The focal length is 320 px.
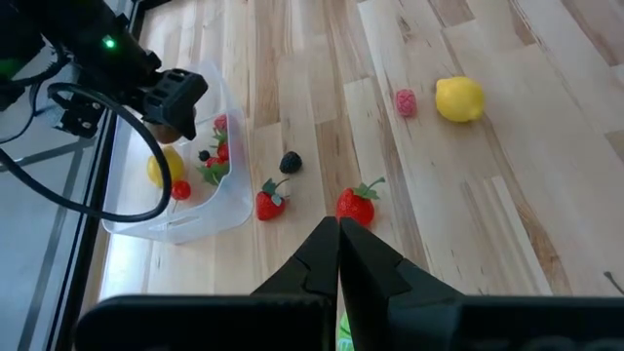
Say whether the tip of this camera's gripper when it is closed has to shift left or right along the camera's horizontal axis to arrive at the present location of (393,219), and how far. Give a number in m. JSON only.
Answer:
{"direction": "right", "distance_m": 0.066}

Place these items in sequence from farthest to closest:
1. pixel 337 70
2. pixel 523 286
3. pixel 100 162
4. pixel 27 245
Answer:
pixel 27 245, pixel 100 162, pixel 337 70, pixel 523 286

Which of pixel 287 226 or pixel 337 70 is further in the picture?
pixel 337 70

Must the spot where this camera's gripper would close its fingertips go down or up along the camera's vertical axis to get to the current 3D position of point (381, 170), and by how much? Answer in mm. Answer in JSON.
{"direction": "up", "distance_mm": 28}

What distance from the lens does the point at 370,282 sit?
0.225ft

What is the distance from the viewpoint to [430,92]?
352 millimetres

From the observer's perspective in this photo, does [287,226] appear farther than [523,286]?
Yes

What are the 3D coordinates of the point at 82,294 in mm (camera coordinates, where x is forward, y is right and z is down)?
(373, -277, 139)

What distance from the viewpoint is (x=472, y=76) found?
344 millimetres

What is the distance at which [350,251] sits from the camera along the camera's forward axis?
0.083 meters

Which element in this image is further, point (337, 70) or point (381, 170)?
point (337, 70)

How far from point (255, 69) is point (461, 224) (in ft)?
1.111

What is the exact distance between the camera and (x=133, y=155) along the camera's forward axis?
0.451 meters

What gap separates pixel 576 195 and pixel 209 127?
41.2cm

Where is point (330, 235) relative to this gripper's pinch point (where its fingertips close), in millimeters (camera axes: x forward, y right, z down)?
(-22, -6, -3)

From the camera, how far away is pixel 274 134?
393 mm

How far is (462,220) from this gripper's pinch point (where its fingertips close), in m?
0.216

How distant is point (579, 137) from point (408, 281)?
32.1cm

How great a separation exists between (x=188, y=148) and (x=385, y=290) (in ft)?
1.353

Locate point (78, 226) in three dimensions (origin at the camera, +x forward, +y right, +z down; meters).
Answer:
(0.421, -0.318, 0.065)

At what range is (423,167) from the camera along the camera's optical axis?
31.8 cm

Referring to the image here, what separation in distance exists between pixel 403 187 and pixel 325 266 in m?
0.261

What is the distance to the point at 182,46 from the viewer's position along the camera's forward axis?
0.530 m

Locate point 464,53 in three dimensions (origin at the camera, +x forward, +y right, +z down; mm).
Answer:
(360, 172, -144)

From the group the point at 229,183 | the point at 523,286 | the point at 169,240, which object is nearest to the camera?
the point at 523,286

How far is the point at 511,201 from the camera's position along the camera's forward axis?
280 mm

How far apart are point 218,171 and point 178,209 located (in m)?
0.068
